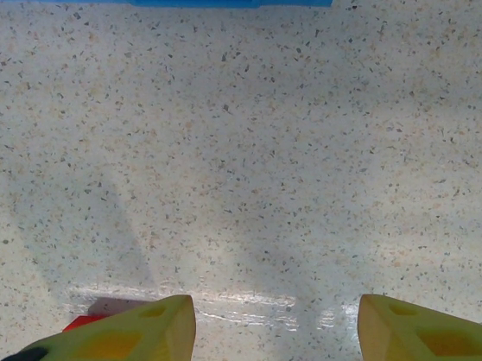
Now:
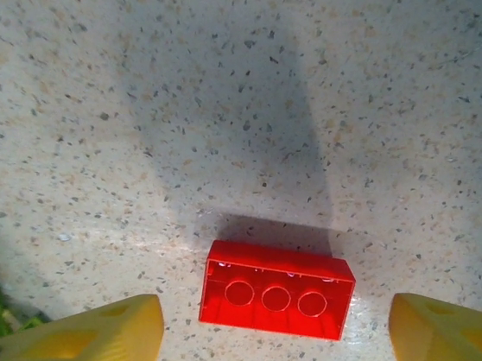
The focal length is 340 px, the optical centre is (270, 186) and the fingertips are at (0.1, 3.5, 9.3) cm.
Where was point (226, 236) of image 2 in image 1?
[91, 311]
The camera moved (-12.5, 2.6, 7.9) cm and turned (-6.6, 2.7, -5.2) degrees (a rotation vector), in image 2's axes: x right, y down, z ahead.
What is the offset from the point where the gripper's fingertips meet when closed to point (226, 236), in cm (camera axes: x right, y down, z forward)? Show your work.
In image 1: (91, 311)
Lens distortion: small
Without the rotation = (91, 311) rotated by (6.6, -2.7, 5.2) degrees = (67, 254)
Parallax in x = 67 - 226 = -159 px
Pixels from centre = 67 - 270 = -203 px
Depth = (focal length × move right - pixels from centre × move ahead) / parallax = (340 × (-12.5) - (-203) × 7.9) / (-159) = (-4250 - (-1603.7)) / (-159) = -2646.3 / (-159) = 16.6 cm
Right of the camera = (x - centre x) × depth / focal length = (226 - 270) × 16.6 / 340 = -2.1 cm
Down from the camera = (y - centre y) × depth / focal length = (236 - 186) × 16.6 / 340 = 2.4 cm
From the fingertips = (right, down, depth) - fingertips = (-2.1, 2.4, 16.6) - (0.1, 3.5, 9.3) = (-2.2, -1.1, 7.3) cm
Between the fingers? no
